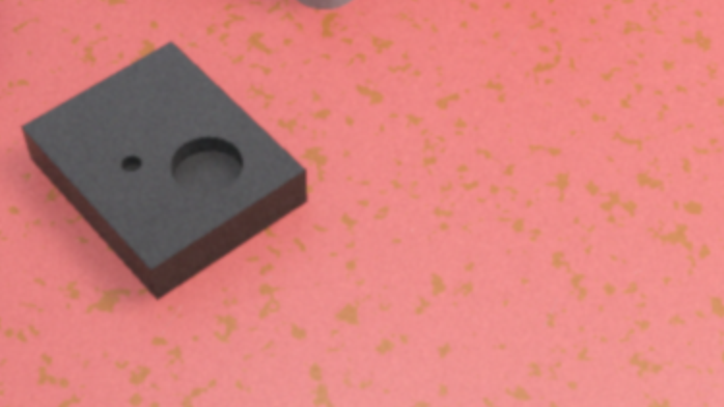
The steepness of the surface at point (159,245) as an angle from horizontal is 0°.
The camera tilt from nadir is 37°.
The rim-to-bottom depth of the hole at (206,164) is 1.0 cm.
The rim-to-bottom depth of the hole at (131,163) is 0.6 cm.
